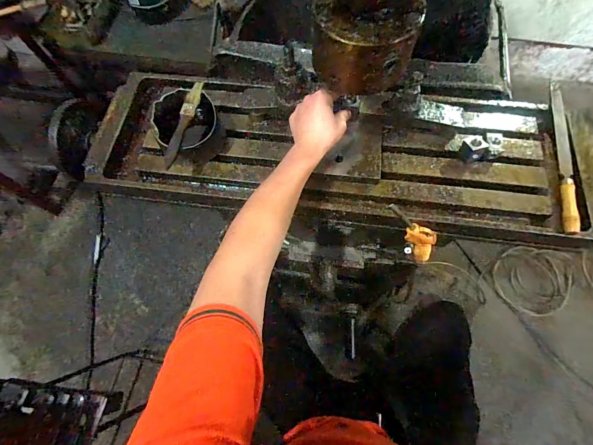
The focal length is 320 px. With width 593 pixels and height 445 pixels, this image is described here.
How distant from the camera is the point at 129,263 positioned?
46.7 cm

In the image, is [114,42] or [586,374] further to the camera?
[114,42]

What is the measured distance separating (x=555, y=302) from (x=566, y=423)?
1.403 feet

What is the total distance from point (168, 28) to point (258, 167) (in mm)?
1164

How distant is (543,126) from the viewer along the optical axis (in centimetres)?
55.4

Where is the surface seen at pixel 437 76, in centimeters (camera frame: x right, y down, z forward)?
(24.7, -25.6, 55.8)

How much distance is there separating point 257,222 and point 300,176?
0.313 feet

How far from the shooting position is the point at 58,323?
336 millimetres

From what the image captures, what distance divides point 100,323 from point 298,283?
13.57 inches

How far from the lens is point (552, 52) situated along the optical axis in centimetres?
157.1

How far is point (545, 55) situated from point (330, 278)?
70.06 inches

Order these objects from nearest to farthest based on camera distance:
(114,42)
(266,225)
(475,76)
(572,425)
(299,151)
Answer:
1. (266,225)
2. (299,151)
3. (475,76)
4. (572,425)
5. (114,42)

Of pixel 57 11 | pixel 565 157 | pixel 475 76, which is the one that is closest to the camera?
pixel 565 157

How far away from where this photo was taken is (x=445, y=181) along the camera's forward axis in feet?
1.668

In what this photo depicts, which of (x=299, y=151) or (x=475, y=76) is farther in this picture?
(x=475, y=76)

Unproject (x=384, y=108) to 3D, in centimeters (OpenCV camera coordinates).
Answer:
(14.1, -18.2, 50.8)

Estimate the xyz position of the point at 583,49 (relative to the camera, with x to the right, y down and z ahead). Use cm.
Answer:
(138.0, -83.3, 154.2)

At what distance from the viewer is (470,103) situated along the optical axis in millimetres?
550

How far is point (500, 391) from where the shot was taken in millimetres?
1201

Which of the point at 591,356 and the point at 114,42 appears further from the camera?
the point at 114,42

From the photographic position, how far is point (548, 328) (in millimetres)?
1303

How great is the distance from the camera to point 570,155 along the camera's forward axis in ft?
1.629

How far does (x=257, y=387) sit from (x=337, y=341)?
407 millimetres
